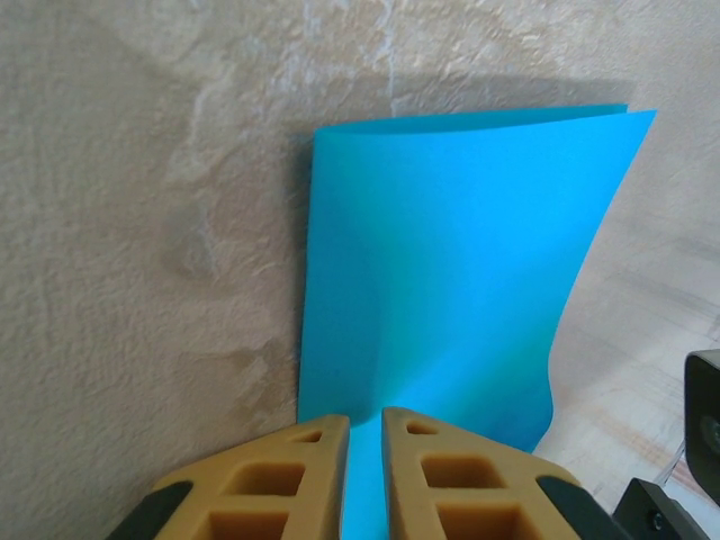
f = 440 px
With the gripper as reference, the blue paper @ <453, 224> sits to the right.
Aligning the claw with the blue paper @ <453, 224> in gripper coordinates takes 0.7 inches to the right and 1.6 inches up.
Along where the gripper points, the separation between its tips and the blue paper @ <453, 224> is 0.5 inches.
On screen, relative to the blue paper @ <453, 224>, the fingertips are lower.
